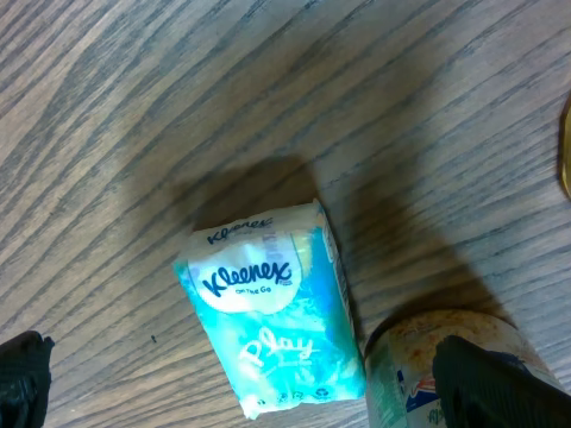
(1) whats the distance to the Kleenex pack located at 267,310 from the gripper fingers
Report lengths in centimeters. Roughly is fine.
Solution: 4 cm.
